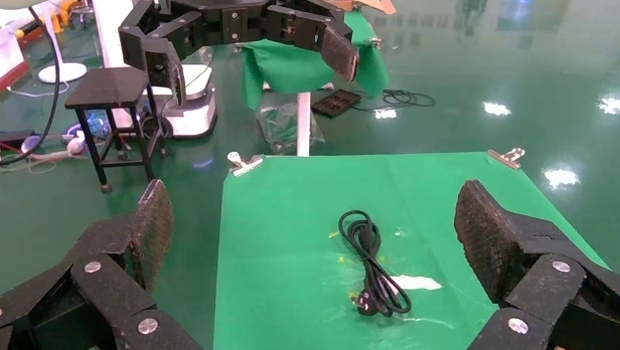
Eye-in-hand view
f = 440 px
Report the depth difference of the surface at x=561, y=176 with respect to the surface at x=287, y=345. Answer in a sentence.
Along the optical axis, the surface at x=561, y=176 lies beyond the surface at x=287, y=345 by 148.5cm.
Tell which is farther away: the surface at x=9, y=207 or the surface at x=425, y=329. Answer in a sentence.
In terms of distance to the camera, between the surface at x=9, y=207 and the surface at x=425, y=329 the larger belongs to the surface at x=9, y=207.
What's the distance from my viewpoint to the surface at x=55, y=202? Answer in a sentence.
The surface at x=55, y=202 lies at roughly 176.6cm from the camera.
